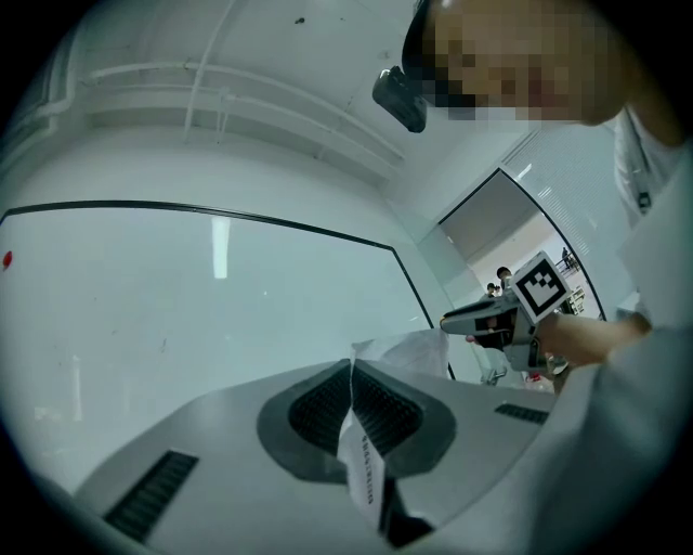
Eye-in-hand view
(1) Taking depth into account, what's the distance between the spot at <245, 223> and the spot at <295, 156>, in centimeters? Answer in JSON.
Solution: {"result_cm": 158.6}
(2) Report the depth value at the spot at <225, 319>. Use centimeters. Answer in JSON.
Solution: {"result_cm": 17.3}
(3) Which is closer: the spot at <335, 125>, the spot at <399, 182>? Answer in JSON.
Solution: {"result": "spot at <335, 125>"}
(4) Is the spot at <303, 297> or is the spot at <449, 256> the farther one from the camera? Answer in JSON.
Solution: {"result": "spot at <449, 256>"}
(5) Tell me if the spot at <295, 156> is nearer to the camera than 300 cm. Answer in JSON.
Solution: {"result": true}
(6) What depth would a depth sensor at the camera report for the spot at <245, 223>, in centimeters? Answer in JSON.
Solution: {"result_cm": 26.2}
